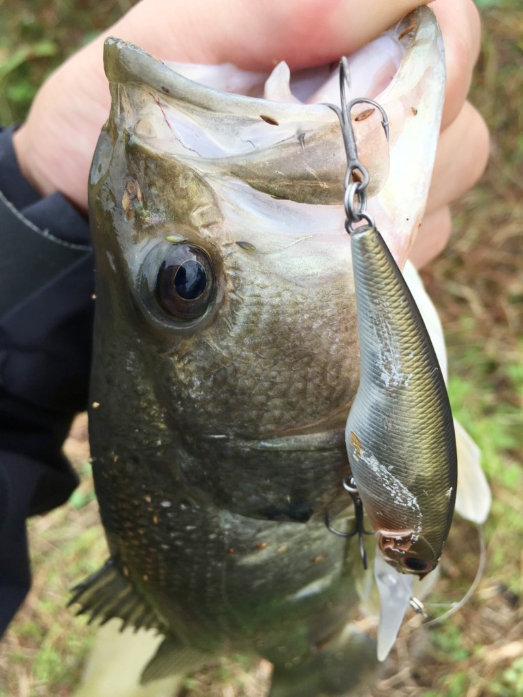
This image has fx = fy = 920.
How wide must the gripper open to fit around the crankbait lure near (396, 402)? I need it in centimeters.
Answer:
1.7 cm
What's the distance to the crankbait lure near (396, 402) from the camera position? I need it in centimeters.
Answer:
15.8 cm
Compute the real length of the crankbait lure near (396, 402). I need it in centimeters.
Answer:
10.3 cm
